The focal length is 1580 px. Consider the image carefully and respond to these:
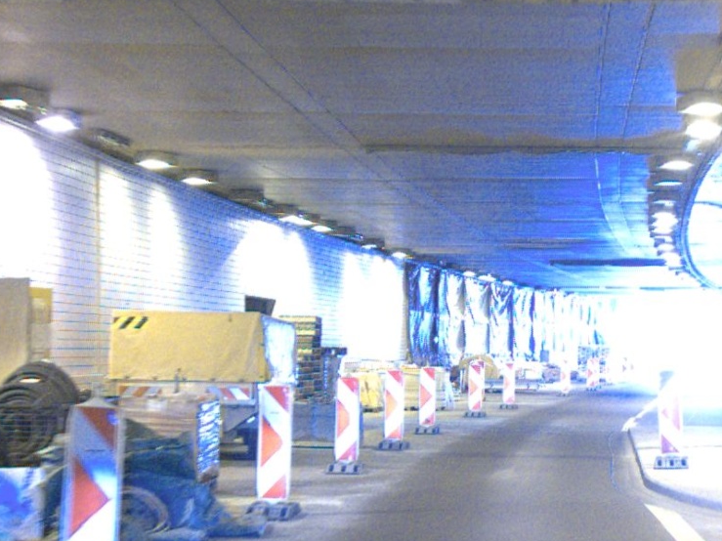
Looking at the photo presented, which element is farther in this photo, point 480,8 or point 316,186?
point 316,186

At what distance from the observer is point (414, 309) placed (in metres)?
53.9

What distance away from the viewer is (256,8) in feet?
47.7

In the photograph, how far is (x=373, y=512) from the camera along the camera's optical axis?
15184mm

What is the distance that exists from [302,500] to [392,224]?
23.4 m

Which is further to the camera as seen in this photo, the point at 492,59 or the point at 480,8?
the point at 492,59

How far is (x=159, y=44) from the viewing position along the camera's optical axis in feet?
54.3

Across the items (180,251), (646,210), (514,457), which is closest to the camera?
(514,457)

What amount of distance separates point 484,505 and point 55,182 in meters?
9.45

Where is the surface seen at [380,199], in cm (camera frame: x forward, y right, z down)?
(3272, 40, -138)

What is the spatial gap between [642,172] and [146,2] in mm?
14060

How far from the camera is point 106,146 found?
81.6 feet

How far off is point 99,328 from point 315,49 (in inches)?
373

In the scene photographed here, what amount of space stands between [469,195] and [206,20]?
657 inches

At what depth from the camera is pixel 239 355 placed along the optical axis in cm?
2094

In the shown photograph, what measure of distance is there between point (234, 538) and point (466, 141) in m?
11.1

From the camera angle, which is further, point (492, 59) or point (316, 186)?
point (316, 186)

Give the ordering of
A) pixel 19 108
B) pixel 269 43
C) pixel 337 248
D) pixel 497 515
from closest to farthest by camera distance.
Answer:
pixel 497 515
pixel 269 43
pixel 19 108
pixel 337 248

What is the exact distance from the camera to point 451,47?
53.1ft

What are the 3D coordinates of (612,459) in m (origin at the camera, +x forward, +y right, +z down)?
(22.49, 3.61, 2.60)

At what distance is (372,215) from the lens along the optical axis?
36735 mm

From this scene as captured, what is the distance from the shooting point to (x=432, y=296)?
2260 inches

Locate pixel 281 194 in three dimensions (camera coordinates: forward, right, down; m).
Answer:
(32.29, -1.58, -1.44)
